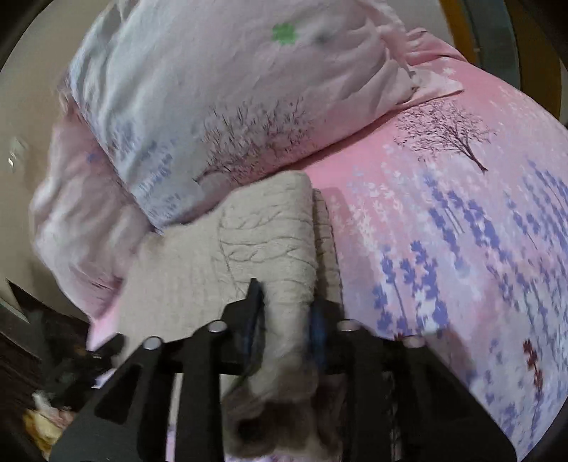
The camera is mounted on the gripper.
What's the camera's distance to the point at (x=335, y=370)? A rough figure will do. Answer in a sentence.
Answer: From the viewpoint of this photo, the point at (x=335, y=370) is 67 millimetres away.
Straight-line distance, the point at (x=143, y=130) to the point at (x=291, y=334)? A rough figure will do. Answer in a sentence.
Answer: From the point at (x=143, y=130) to the point at (x=291, y=334) it is 243 millimetres.
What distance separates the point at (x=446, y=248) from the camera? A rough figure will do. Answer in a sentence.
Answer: The point at (x=446, y=248) is at a depth of 109 millimetres.
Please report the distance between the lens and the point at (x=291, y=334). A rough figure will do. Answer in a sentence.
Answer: The range from the camera to the point at (x=291, y=334) is 90 millimetres.
